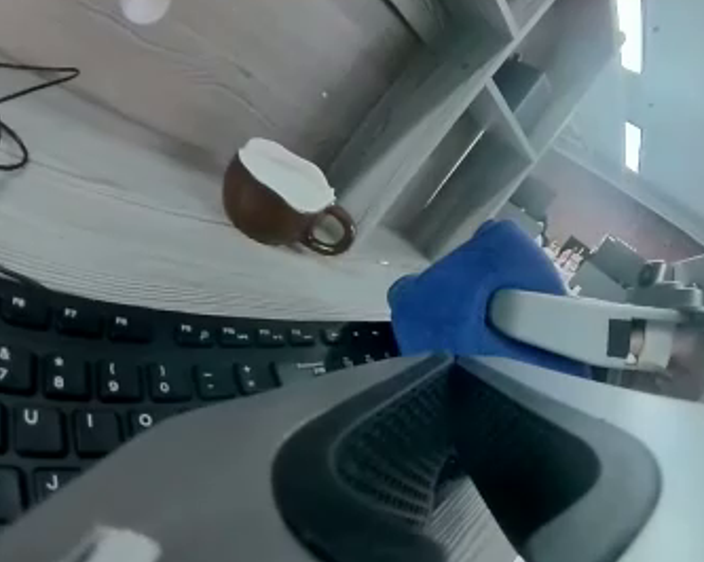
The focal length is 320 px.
What's the 3D distance the cloth at pixel (464, 301) to the point at (639, 239)? Answer in feet.
17.3 feet.
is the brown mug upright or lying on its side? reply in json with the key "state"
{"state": "upright"}
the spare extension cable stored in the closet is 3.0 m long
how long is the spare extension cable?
the spare extension cable is 3.0 m long.
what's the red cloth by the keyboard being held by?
the cloth by the keyboard is blue, not red, and it looks like a pale gripper arm is holding it.
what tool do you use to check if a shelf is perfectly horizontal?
a spirit level
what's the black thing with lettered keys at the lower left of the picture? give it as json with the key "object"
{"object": "keyboard"}
